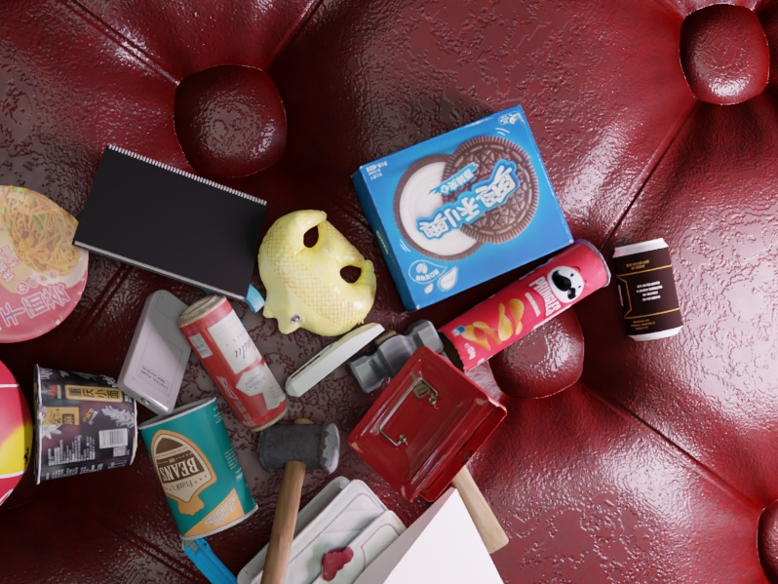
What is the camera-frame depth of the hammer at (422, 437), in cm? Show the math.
Edges: (353, 359), (509, 542)
Physical size parallel to the image plane ≈ 31.3 cm
Apparent size = √((509 − 353)² + (542 − 359)²) = 240 px
Focal length ≈ 890 px
Distance = focal length × physical size ÷ apparent size = 890 × 31.3 ÷ 240 = 116.1 cm
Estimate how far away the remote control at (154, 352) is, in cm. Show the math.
Edges: (178, 298), (142, 404)
Physical size parallel to the image plane ≈ 13.4 cm
Apparent size = √((178 − 142)² + (404 − 298)²) = 112 px
Distance = focal length × physical size ÷ apparent size = 890 × 13.4 ÷ 112 = 106.5 cm
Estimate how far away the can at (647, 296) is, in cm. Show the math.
Edges: (639, 242), (657, 339)
Physical size parallel to the image plane ≈ 13.3 cm
Apparent size = √((657 − 639)² + (339 − 242)²) = 99 px
Distance = focal length × physical size ÷ apparent size = 890 × 13.3 ÷ 99 = 119.6 cm
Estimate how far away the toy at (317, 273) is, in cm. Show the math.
Edges: (319, 210), (319, 335)
Physical size parallel to the image plane ≈ 15.7 cm
Apparent size = 335 − 210 = 125 px
Distance = focal length × physical size ÷ apparent size = 890 × 15.7 ÷ 125 = 111.8 cm
